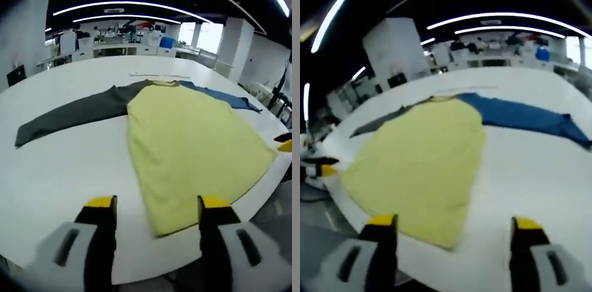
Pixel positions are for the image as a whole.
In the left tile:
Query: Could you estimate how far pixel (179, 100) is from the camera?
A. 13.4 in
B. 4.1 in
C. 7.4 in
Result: A.
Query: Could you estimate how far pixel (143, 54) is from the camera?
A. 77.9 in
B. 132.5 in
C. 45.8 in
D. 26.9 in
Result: A.
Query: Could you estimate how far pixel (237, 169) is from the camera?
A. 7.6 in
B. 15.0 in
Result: A.
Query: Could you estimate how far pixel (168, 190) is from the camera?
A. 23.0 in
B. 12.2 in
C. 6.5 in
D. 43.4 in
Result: C.
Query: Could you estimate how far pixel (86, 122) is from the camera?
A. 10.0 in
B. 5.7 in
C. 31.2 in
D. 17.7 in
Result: A.
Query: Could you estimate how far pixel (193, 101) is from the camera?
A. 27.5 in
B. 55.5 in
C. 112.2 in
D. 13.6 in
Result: D.
